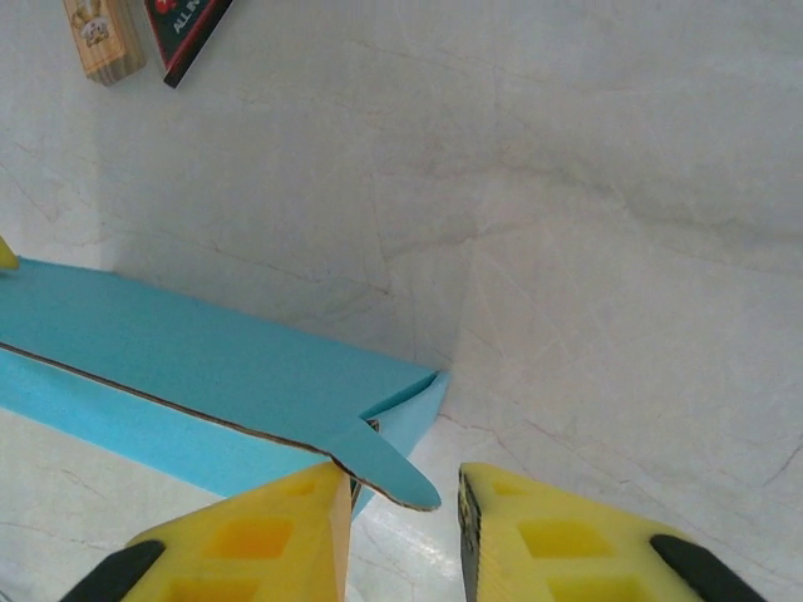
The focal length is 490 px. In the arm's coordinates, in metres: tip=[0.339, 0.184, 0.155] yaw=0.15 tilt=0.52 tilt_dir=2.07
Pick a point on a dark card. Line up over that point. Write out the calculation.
Dark card: pixel (188, 25)
Spot straight below the gripper: (461, 384)
Gap right in the image: about -0.138 m
Gap up in the image: about 0.189 m
Image right, in the arm's axes = (cos(yaw), sin(yaw)) = (cos(0.15), sin(0.15)) = (0.989, 0.149)
Image up, in the arm's axes = (-sin(yaw), cos(yaw)) = (-0.149, 0.989)
Move = gap right * image right + gap up * image up = -0.138 * (0.989, 0.149) + 0.189 * (-0.149, 0.989) = (-0.165, 0.166) m
Target = tip + move = (0.339, 0.184) + (-0.165, 0.166) = (0.174, 0.350) m
Length of the move = sqrt((-0.165)^2 + 0.166^2) = 0.234 m
Lined up to begin with (within 0.02 m)? 0.234 >= 0.02, so no
